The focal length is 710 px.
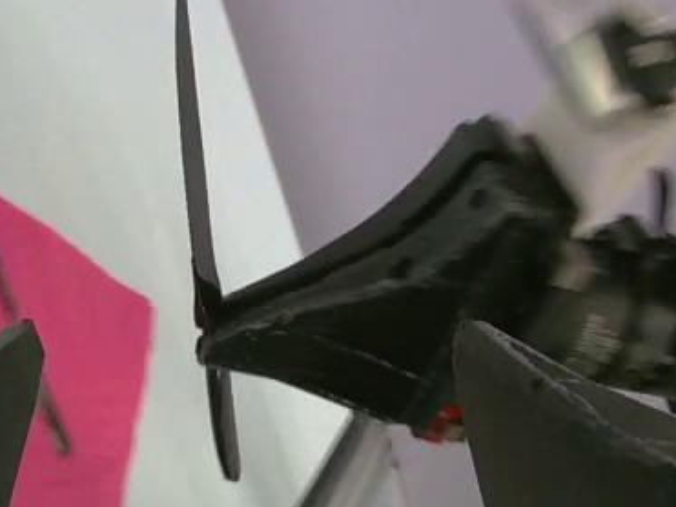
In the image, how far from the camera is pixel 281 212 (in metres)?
0.785

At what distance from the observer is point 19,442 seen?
0.130 m

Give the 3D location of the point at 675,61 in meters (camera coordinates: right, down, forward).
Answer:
(0.089, -0.051, 0.200)

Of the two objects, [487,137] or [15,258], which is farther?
[15,258]

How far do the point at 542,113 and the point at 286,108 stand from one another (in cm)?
61.6

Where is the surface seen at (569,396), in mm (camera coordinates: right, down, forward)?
(33, 21, 106)

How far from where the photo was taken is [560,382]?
0.371 feet

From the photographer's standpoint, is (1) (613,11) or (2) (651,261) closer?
(1) (613,11)

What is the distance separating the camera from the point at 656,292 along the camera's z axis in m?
0.254

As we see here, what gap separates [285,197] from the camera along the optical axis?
874 mm

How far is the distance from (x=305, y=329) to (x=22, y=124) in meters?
0.294

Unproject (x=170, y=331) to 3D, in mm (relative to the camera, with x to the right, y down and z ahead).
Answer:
(-133, 61, 550)

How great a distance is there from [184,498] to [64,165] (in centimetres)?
26.3

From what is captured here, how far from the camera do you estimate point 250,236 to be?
0.710m

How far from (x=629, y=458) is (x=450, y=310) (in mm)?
151

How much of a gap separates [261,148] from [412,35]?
0.663 feet

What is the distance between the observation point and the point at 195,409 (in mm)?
563

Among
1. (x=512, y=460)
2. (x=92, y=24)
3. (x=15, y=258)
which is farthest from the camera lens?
(x=92, y=24)

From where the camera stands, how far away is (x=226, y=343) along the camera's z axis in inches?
10.02

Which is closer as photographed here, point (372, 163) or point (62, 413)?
point (62, 413)

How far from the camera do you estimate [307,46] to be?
812 mm

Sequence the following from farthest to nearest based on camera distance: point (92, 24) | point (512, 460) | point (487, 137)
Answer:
point (92, 24), point (487, 137), point (512, 460)

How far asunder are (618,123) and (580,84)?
0.056 feet
